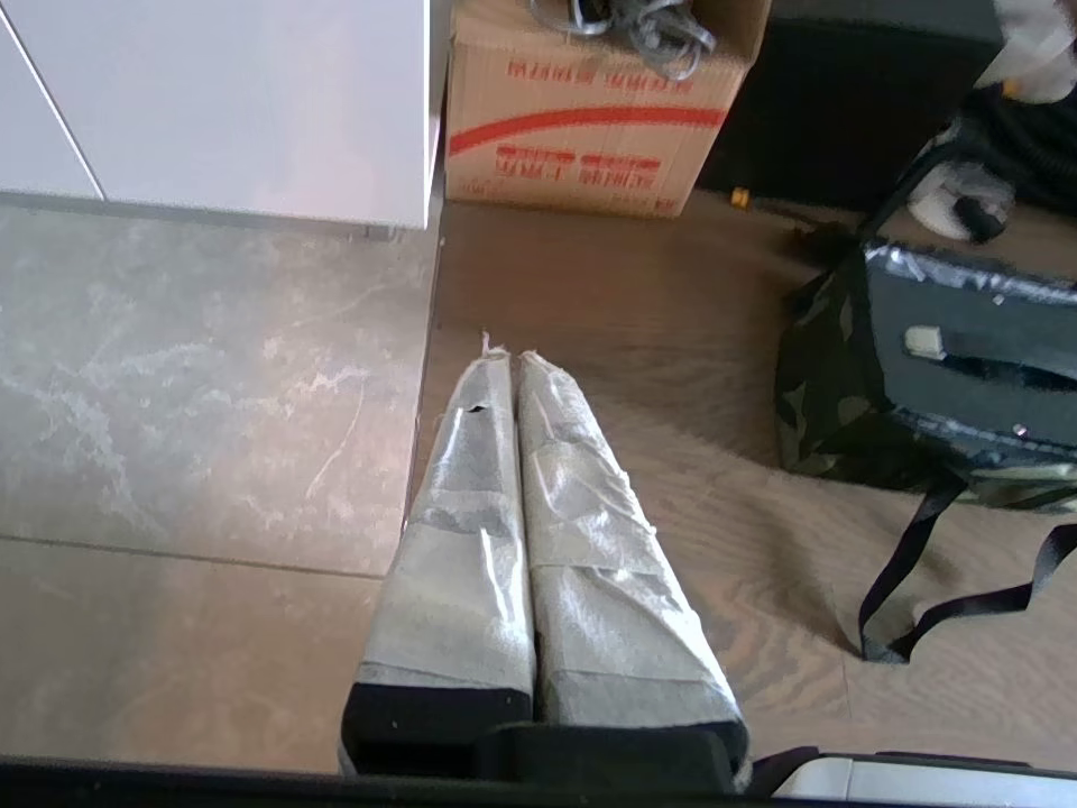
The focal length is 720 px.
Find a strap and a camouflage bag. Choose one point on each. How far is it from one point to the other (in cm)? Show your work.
Strap: pixel (1003, 602), depth ≈ 72.2 cm
Camouflage bag: pixel (967, 372), depth ≈ 68.7 cm
Gap across the image ≈ 23.9 cm
Depth gap = 72.2 − 68.7 = 3.5 cm
Distance = √(gap across the image² + depth gap²) = √(23.9² + 3.5²) = 24.2 cm
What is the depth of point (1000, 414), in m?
0.662
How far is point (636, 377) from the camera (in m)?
0.846
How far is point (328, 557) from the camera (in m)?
0.736
